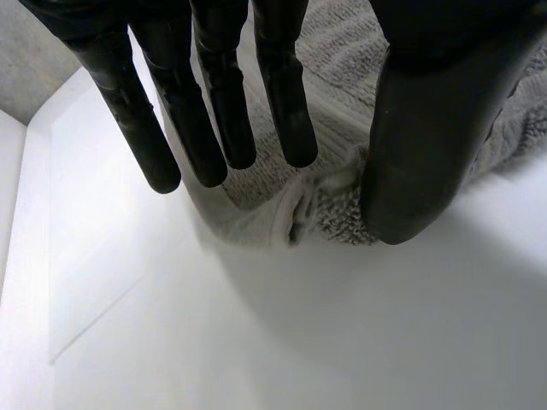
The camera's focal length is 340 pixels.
From where the picture was taken, pixel [49, 70] is about 558mm away.
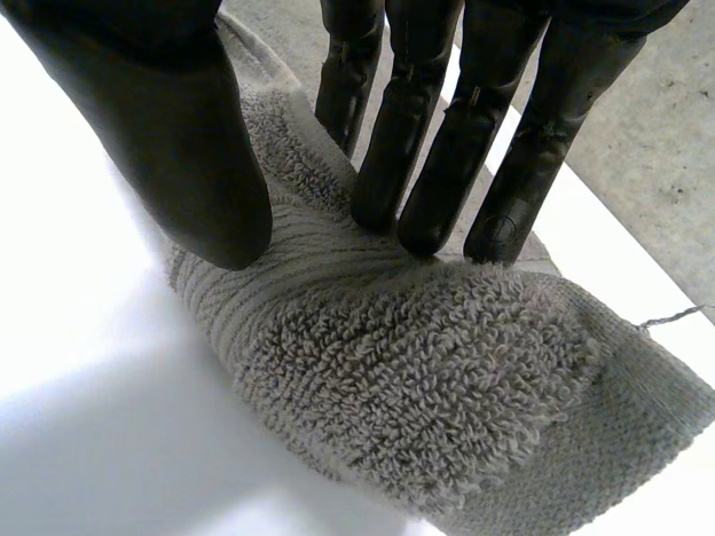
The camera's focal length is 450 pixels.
From where the picture was taken, pixel [615, 253] is about 556mm away.
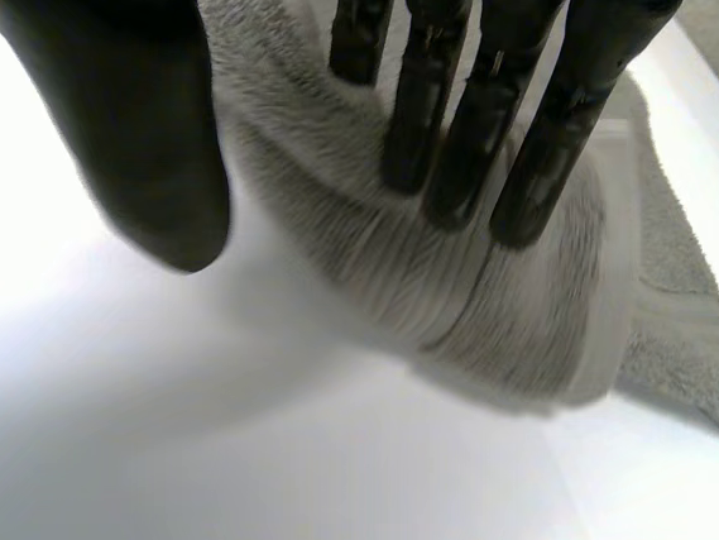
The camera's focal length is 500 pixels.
From where the picture was taken, pixel [140, 281] is about 168mm away.
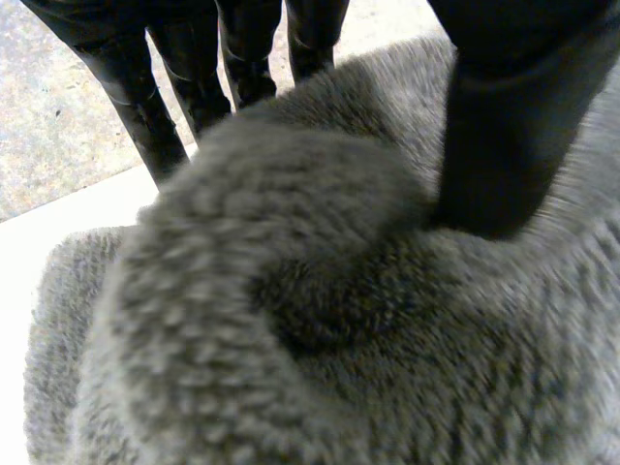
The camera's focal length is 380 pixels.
From where the picture was taken, pixel [9, 158] is about 478mm away.
